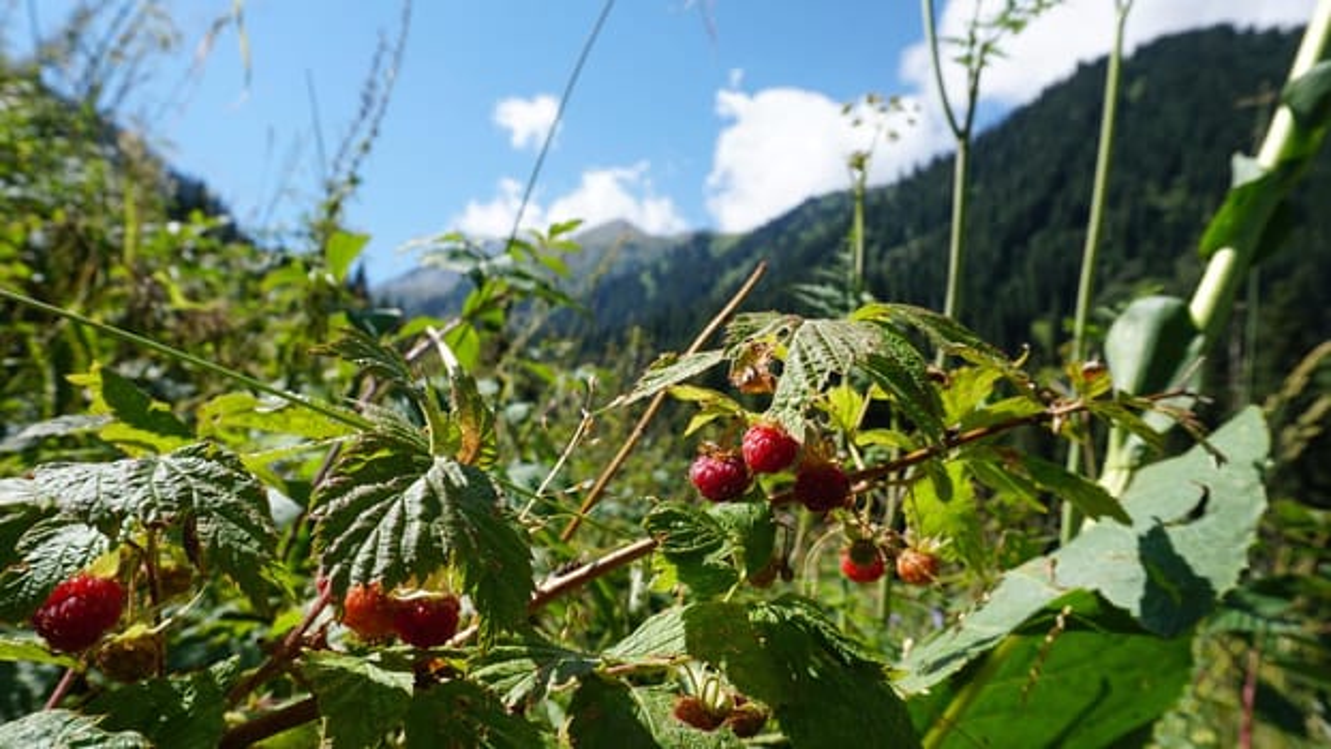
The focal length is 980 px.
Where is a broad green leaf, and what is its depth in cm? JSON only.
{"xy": [1133, 559], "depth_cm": 28.2}
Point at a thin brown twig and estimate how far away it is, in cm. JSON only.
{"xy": [655, 407], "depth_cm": 22.2}
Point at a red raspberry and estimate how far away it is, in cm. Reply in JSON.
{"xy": [80, 613], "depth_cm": 16.7}
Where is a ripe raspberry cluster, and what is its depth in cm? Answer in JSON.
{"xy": [769, 459], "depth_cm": 18.8}
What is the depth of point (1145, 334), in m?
0.376
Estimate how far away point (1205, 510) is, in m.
0.302
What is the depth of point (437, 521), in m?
0.154
